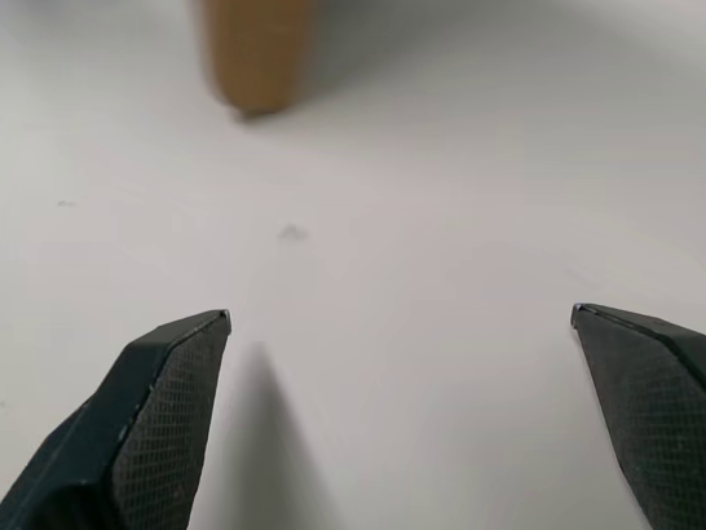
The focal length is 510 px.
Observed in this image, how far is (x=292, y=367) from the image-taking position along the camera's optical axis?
0.110 meters

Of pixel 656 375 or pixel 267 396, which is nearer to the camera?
pixel 656 375

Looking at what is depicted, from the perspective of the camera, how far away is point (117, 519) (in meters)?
0.057

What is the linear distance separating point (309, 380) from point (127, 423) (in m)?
0.051

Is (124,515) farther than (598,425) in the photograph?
No

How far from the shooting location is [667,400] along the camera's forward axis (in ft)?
0.234

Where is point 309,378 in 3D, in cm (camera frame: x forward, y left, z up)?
(10.8, 0.9, -2.4)

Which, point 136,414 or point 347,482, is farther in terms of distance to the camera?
point 347,482

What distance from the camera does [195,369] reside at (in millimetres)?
81

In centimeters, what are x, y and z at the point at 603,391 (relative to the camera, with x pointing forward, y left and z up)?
(9.0, -4.5, -2.2)

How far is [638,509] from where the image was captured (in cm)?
8.1

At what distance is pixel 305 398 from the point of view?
10.6 cm

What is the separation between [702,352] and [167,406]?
7.4 centimetres

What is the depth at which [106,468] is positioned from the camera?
0.056m

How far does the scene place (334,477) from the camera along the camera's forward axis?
0.096m

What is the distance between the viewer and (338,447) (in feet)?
0.327

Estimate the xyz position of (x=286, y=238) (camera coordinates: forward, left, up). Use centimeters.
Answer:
(13.0, 1.7, 0.7)

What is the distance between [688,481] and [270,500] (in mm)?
68

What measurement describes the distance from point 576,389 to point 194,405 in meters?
0.066
